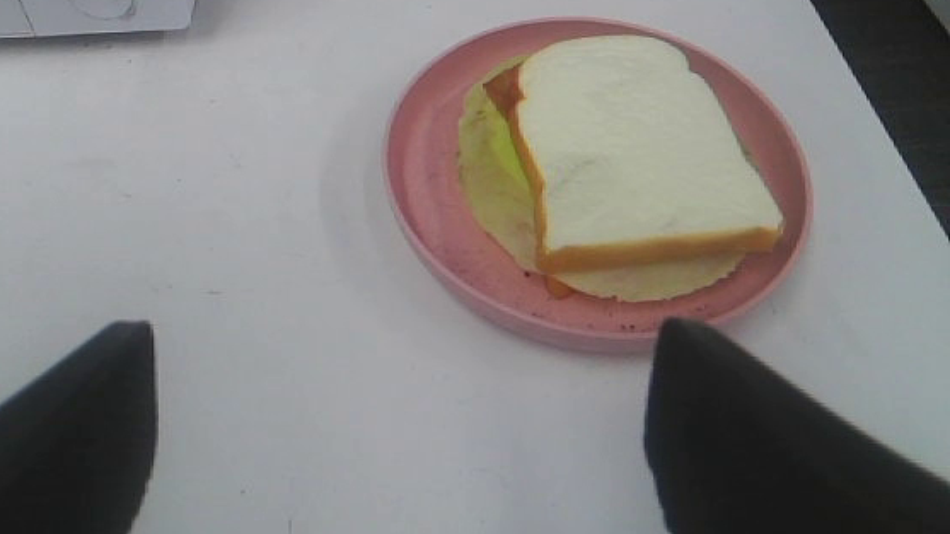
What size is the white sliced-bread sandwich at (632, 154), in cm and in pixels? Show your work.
True size ≈ 10.4 cm
Opposite edges: (531, 184), (731, 126)
Size in the image = √((731 - 531)² + (184 - 126)²) = 208 px
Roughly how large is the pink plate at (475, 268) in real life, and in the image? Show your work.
True size ≈ 20.7 cm
Opposite edges: (388, 185), (809, 185)
Size in the image = 809 - 388 = 421 px
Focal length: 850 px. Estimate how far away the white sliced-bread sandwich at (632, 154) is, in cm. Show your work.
Distance from the camera = focal length · true size / size in the image = 850 · 10.4 / 208 = 42.5 cm
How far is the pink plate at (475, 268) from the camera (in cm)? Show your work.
Distance from the camera = focal length · true size / size in the image = 850 · 20.7 / 421 = 41.8 cm
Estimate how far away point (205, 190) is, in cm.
46.1
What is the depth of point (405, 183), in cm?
44.8
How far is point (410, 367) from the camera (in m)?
0.39
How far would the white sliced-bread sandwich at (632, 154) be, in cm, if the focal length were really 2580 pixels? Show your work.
Distance from the camera = focal length · true size / size in the image = 2580 · 10.4 / 208 = 129.0 cm
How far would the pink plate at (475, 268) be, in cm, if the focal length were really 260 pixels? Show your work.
Distance from the camera = focal length · true size / size in the image = 260 · 20.7 / 421 = 12.8 cm
